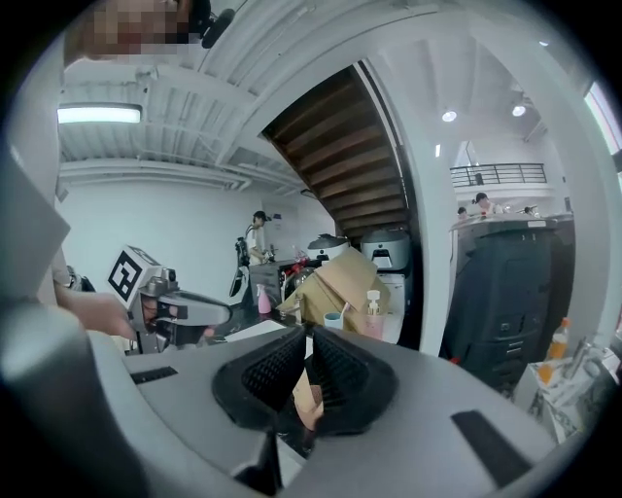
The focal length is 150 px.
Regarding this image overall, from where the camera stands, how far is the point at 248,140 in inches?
58.54

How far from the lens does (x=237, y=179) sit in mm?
2178

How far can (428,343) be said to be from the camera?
561 millimetres

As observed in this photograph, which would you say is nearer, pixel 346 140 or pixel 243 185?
pixel 346 140

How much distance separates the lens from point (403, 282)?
40.54 inches

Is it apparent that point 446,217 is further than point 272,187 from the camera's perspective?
No

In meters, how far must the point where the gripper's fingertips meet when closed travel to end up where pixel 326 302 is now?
0.620

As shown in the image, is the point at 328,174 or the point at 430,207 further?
the point at 328,174

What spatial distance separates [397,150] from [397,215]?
1.017 m

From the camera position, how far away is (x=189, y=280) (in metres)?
1.888

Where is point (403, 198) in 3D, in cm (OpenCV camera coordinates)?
(133.8, -77.0, 186.5)

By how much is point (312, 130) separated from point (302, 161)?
18.83 inches

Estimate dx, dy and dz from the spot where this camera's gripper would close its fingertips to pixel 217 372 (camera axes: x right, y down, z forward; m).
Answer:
(-0.033, -0.003, -0.062)

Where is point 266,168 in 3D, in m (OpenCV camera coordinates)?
(-0.755, -1.391, 2.209)

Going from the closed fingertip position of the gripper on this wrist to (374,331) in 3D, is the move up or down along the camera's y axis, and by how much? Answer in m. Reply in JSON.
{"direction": "down", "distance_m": 0.202}

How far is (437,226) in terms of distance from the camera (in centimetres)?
54.0

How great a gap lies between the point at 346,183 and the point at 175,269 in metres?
2.896

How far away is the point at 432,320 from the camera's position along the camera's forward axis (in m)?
0.557

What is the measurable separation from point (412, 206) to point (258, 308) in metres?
2.609

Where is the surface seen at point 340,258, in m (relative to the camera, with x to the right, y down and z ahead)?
(0.169, 0.038, 0.847)

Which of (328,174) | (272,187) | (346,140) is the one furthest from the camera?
(272,187)

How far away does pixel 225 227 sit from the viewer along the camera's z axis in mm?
2407

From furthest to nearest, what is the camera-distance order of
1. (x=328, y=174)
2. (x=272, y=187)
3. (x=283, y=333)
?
1. (x=272, y=187)
2. (x=328, y=174)
3. (x=283, y=333)

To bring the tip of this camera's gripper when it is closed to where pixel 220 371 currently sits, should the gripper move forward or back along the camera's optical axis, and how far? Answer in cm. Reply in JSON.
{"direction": "back", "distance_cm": 6.1}

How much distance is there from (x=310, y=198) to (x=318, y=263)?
3018 mm

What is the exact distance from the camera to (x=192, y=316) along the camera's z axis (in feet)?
0.510

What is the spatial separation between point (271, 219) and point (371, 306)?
3.064m
